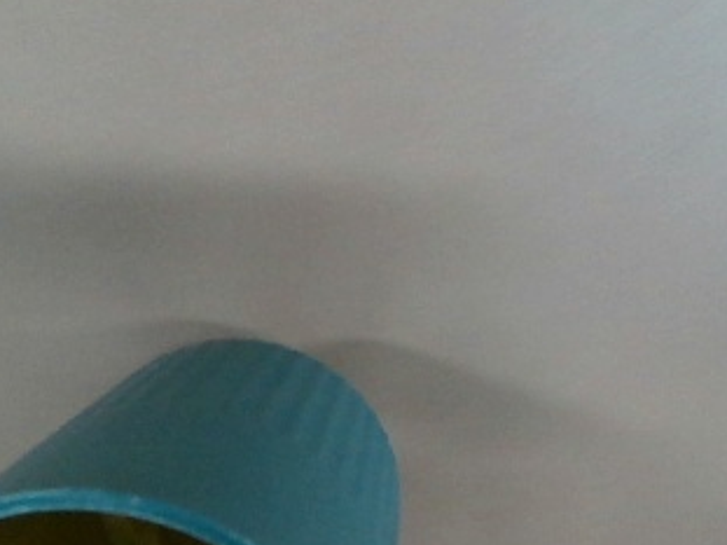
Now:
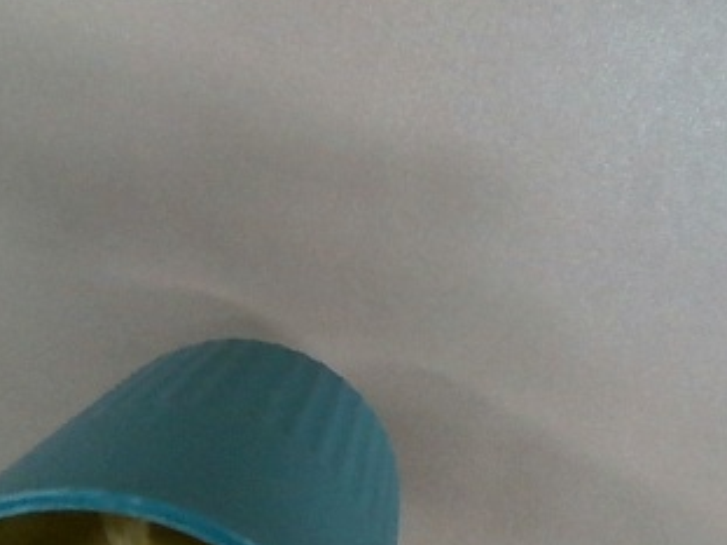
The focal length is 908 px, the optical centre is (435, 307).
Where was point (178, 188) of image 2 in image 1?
[350, 196]
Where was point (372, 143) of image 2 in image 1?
[547, 111]
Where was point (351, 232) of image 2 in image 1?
[539, 208]
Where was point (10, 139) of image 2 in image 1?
[166, 179]
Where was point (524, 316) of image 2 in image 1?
out of view
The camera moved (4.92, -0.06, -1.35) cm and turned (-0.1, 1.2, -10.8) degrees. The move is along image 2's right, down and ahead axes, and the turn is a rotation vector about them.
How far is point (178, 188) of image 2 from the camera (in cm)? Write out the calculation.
In image 1: (350, 196)
Lens distortion: small
Without the rotation = (350, 196) rotated by (0.1, -1.2, 10.8) degrees = (353, 178)
Disparity in x = 353 - 178 = 175 px
Pixels from centre = 353 - 435 = -82 px
Depth = (focal length × move right - pixels from centre × move ahead) / disparity = (908 × 4.92 - (-82) × (-1.35)) / 175 = (4467.36 - 110.7) / 175 = 4356.66 / 175 = 24.9 cm
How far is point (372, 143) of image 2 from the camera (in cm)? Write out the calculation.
In image 1: (547, 111)
Lens distortion: small
Without the rotation = (547, 111) rotated by (0.1, -1.2, 10.8) degrees = (563, 133)
Disparity in x = 563 - 372 = 191 px
Pixels from centre = 563 - 435 = 128 px
Depth = (focal length × move right - pixels from centre × move ahead) / disparity = (908 × 4.92 - 128 × (-1.35)) / 191 = (4467.36 - (-172.8)) / 191 = 4640.16 / 191 = 24.3 cm
